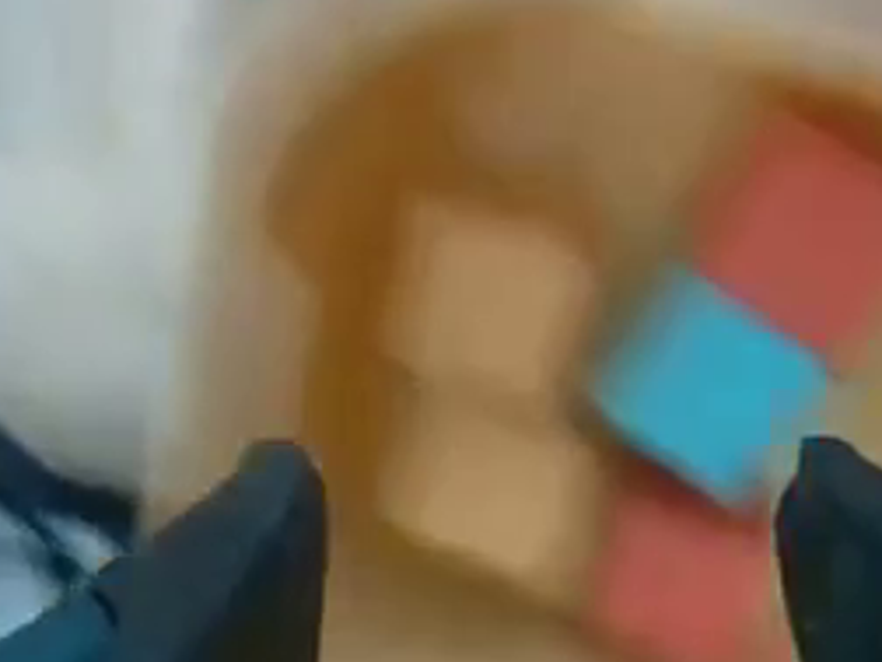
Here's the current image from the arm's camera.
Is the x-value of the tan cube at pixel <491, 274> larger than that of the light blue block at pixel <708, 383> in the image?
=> No.
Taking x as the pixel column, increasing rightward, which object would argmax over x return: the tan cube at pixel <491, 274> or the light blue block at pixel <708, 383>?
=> The light blue block.
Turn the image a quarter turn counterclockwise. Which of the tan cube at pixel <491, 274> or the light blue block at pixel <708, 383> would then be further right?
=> The light blue block.
